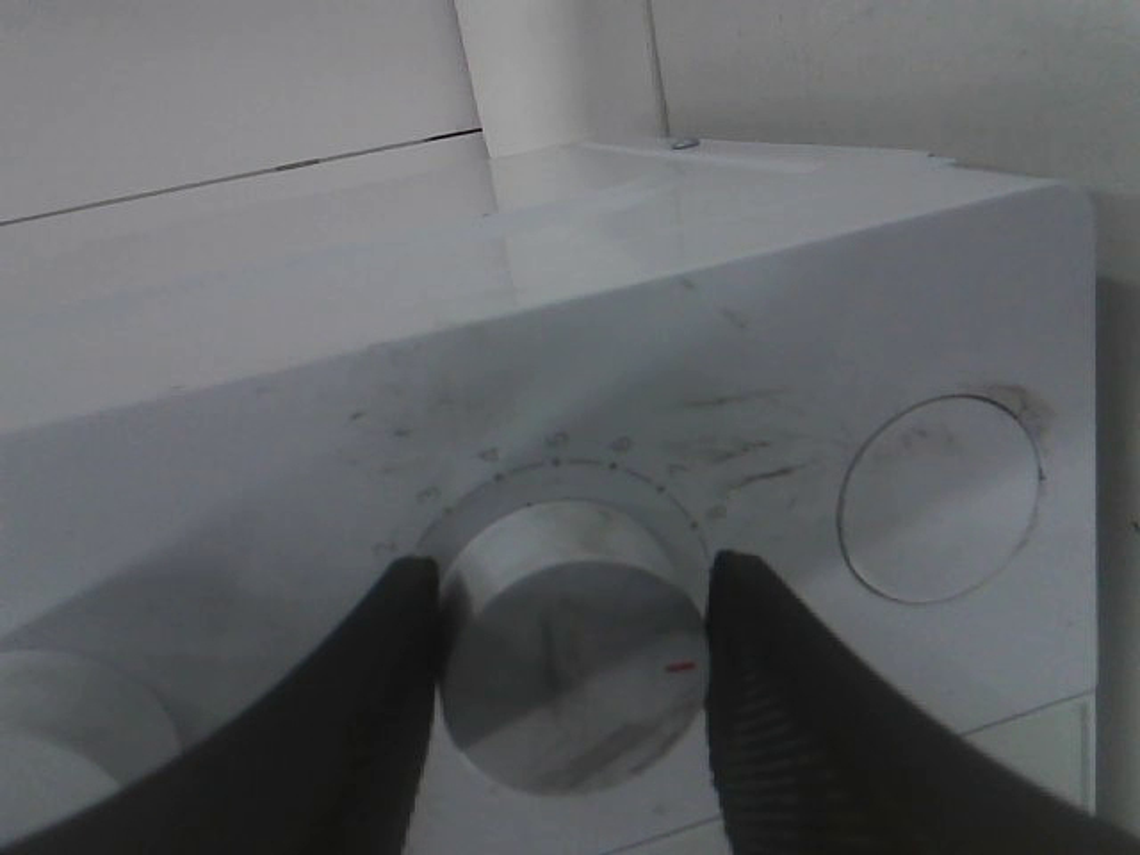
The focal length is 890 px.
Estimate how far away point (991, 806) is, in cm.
6.5
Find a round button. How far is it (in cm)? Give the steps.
Location: (939, 490)
Endpoints: (861, 578), (1017, 422)
Apparent size = sqrt((1017 - 861)^2 + (578 - 422)^2) = 221 px
True size: about 3.5 cm
Depth = focal length * true size / apparent size = 890 * 3.5 / 221 = 14.1 cm
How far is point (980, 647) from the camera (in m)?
0.153
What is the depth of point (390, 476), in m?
0.122
